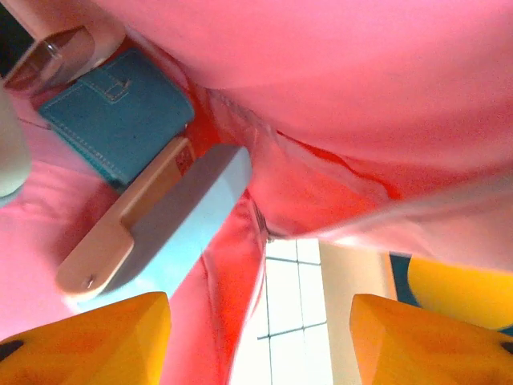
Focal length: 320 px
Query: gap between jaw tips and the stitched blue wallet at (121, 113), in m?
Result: Roughly 0.178 meters.
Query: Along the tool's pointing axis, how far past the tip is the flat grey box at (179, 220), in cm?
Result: Roughly 9.3 centimeters.
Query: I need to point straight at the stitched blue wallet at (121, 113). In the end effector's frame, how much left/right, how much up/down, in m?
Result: 0.094 meters to the left; 0.026 meters up.
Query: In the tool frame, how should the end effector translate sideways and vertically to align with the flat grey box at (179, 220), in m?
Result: 0.047 meters to the left; 0.026 meters down.
